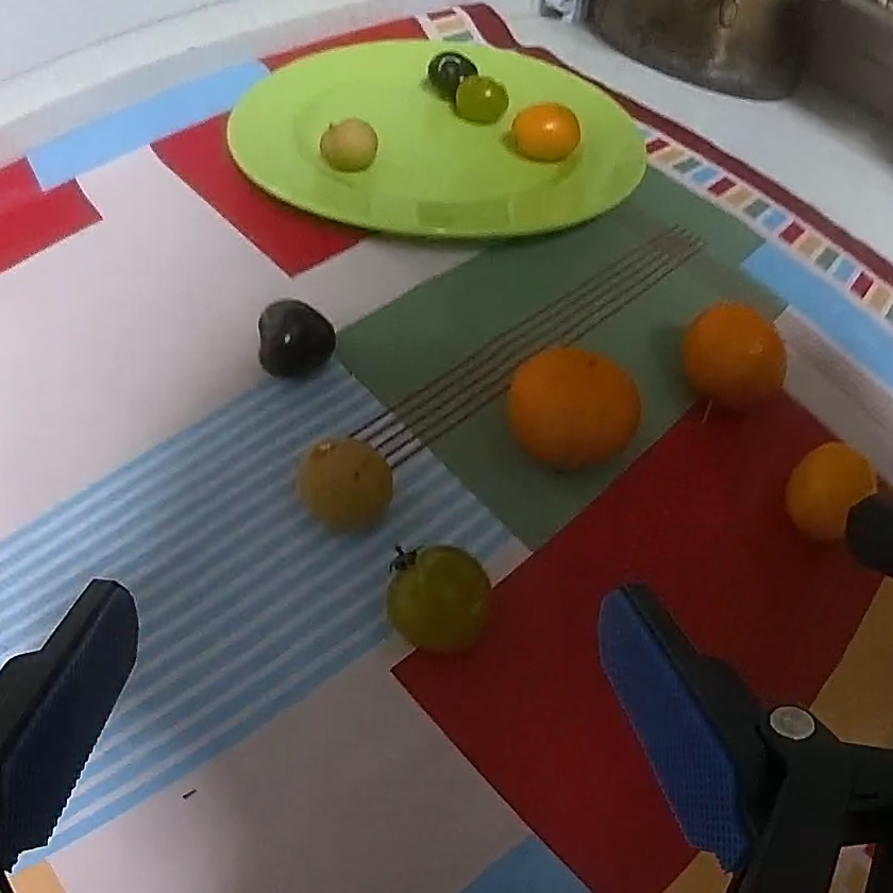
how wide the dark bumpy fruit @ (296, 336) is?
Answer:
1.1 inches
Give the 3D distance separating the dark bumpy fruit @ (296, 336) and the green plate @ (442, 178).
(A) 2.9 inches
(B) 10.5 inches
(C) 5.5 inches
Answer:
C
Give your best guess for how wide the green tomato @ (437, 590) is.
Answer:
1.1 inches
What's nearer the camera in this picture, the dark bumpy fruit @ (296, 336) or the green plate?
(A) the green plate
(B) the dark bumpy fruit
Answer:
B
